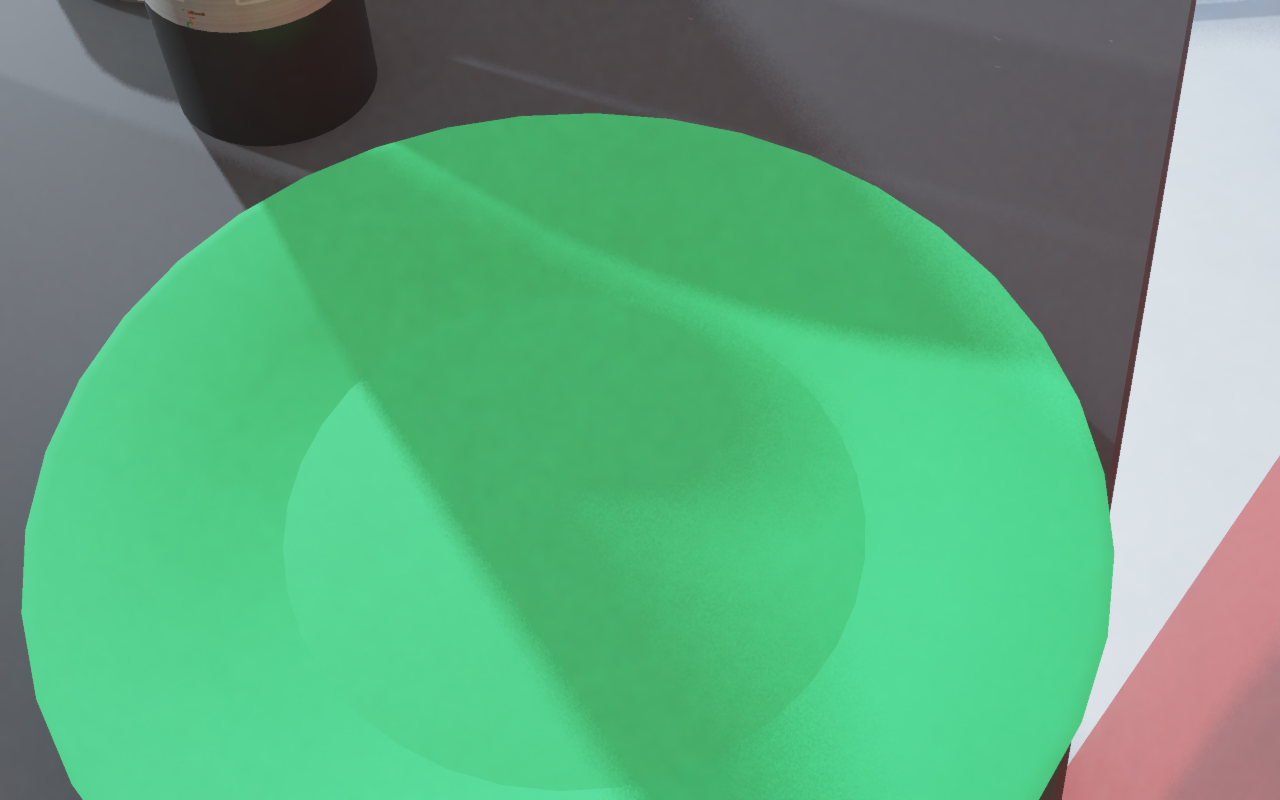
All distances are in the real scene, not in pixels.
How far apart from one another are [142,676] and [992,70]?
0.977 feet

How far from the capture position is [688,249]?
34.4cm

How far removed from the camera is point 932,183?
37.4cm

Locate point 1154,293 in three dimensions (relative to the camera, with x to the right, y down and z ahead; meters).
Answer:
(0.458, -0.095, 1.165)

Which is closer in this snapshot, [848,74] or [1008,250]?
[1008,250]

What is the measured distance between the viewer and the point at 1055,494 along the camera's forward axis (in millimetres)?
286

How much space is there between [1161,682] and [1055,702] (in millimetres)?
498

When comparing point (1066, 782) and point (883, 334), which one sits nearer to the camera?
point (883, 334)

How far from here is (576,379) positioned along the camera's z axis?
324 millimetres

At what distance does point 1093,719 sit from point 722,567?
72.0 centimetres

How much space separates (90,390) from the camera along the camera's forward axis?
0.298 metres

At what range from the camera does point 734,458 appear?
0.310 meters

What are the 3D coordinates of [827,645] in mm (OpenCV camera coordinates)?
(40, 53, 281)

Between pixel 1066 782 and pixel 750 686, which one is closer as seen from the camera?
pixel 750 686

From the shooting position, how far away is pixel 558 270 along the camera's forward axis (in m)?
0.344

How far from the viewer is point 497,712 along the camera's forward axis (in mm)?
271

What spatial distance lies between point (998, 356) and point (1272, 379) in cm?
91.5
